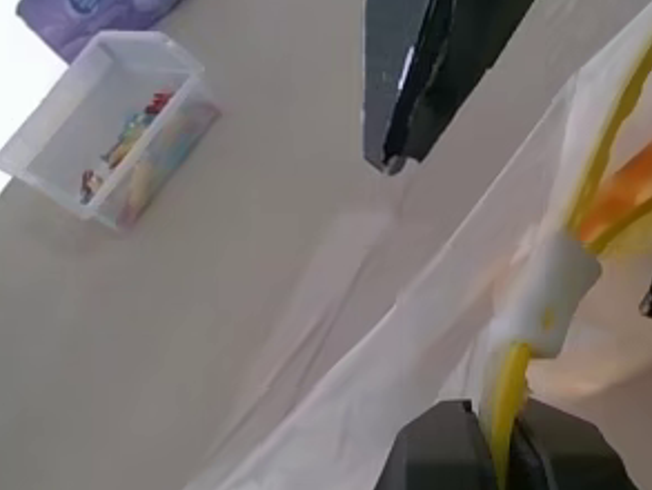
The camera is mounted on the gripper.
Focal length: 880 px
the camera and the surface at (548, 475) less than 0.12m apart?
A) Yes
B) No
A) Yes
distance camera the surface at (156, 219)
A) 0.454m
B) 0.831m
A) 0.454m
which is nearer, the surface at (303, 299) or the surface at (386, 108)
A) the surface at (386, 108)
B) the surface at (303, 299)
A) the surface at (386, 108)
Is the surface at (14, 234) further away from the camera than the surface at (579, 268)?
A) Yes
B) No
A) Yes
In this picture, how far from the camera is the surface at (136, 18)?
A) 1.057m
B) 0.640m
B) 0.640m
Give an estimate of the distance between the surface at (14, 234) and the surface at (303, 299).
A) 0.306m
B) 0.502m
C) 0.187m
A) 0.306m
